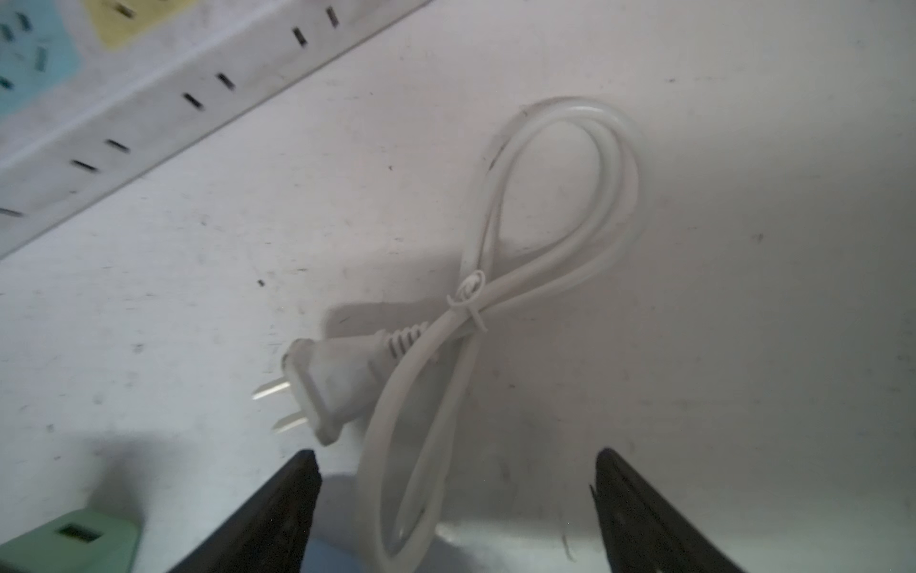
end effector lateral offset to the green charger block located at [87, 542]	Left 11.8 centimeters.
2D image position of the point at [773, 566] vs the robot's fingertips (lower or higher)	Lower.
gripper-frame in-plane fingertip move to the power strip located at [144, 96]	Left 9.7 centimeters / up 9.1 centimeters.
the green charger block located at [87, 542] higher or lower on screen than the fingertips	Lower.
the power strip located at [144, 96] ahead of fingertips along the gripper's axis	5.4 centimeters.
